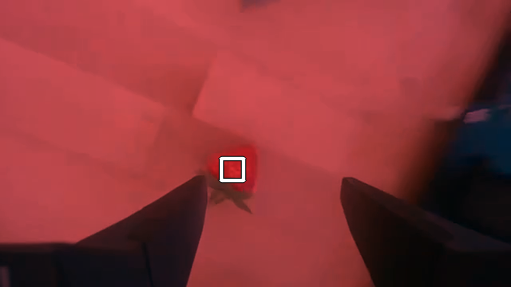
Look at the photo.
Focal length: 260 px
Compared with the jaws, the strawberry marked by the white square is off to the left.
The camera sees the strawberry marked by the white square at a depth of 5.6 in.
